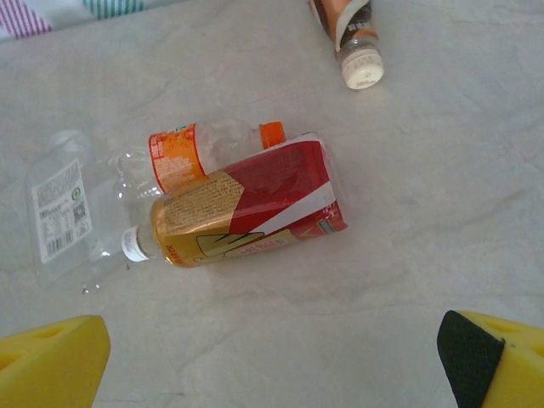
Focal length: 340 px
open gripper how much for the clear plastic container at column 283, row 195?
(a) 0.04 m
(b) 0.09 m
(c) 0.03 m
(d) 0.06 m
d
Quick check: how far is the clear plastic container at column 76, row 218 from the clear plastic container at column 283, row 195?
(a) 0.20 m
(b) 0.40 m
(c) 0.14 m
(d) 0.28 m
a
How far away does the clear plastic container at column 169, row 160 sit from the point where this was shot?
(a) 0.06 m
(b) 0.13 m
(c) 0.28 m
c
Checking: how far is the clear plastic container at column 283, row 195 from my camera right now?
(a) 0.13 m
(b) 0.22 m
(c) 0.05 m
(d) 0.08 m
b
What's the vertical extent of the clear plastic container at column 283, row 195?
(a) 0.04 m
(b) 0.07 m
b
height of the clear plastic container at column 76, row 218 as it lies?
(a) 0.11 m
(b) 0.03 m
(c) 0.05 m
c
